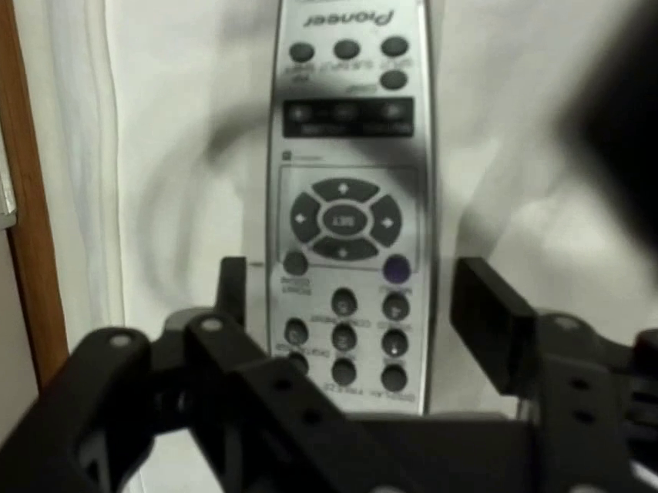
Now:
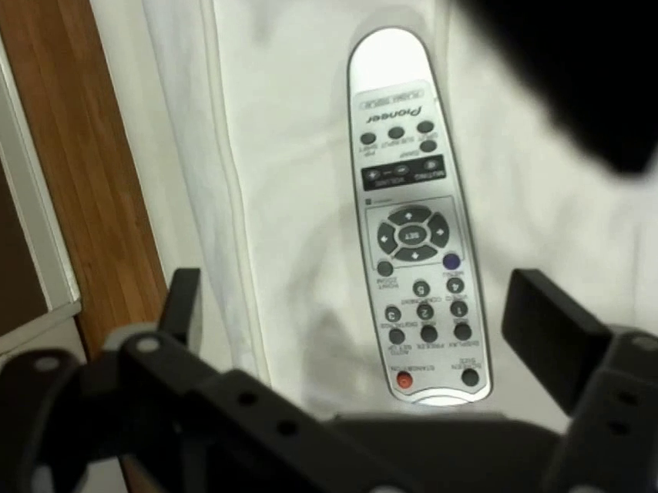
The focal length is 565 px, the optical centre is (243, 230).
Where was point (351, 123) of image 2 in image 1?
[280, 23]
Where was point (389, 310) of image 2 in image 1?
[292, 325]
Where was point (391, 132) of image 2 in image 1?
[338, 48]
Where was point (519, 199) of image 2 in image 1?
[514, 188]
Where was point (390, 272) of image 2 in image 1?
[302, 270]
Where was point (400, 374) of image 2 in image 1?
hidden
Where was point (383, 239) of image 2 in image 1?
[299, 218]
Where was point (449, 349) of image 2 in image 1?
[370, 398]
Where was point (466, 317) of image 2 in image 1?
[403, 358]
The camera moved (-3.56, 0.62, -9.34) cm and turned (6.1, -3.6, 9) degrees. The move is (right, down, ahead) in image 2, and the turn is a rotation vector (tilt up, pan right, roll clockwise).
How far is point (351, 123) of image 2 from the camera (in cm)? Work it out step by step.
In image 1: (280, 23)
Lens distortion: small
Without the rotation = (280, 23) rotated by (-6.1, 3.6, -9) degrees = (287, 82)
Disparity in x = 287 − 351 = -64 px
Pixels from centre = 287 − 243 = 44 px
Depth = (focal length × move right − pixels from centre × move ahead) ÷ disparity = (565 × (-3.56) − 44 × (-9.34)) ÷ (-64) = (-2011.4 − (-410.96)) ÷ (-64) = -1600.44 ÷ (-64) = 25.0 cm
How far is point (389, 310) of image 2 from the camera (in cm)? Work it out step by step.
In image 1: (292, 325)
Lens distortion: small
Without the rotation = (292, 325) rotated by (-6.1, 3.6, -9) degrees = (349, 377)
Disparity in y = 377 − 310 = 67 px
Pixels from centre = 377 − 230 = 147 px
Depth = (focal length × move down − pixels from centre × move ahead) ÷ disparity = (565 × 0.62 − 147 × (-9.34)) ÷ 67 = (350.3 − (-1372.98)) ÷ 67 = 1723.28 ÷ 67 = 25.7 cm
